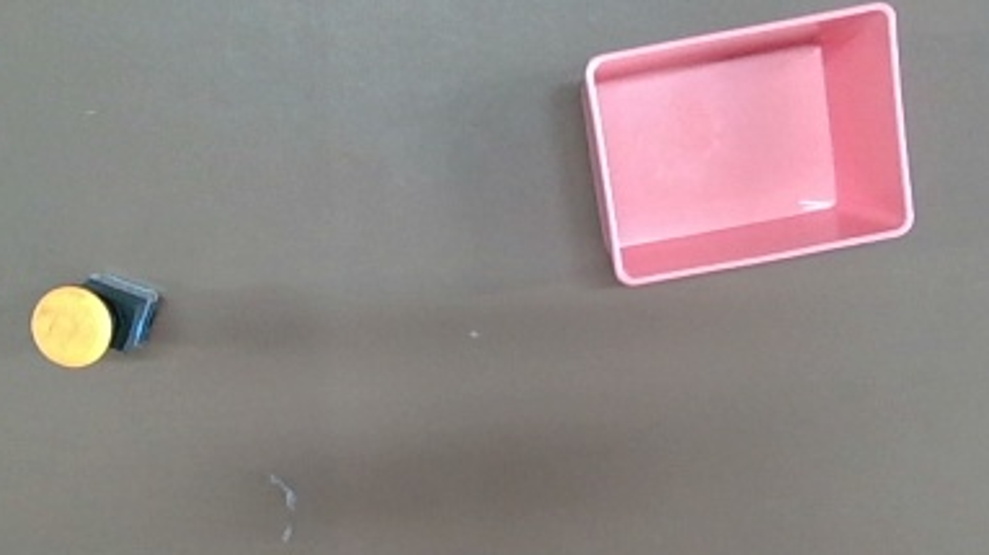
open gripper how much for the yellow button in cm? 4.0 cm
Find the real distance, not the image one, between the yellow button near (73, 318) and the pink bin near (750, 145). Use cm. 35.9 cm
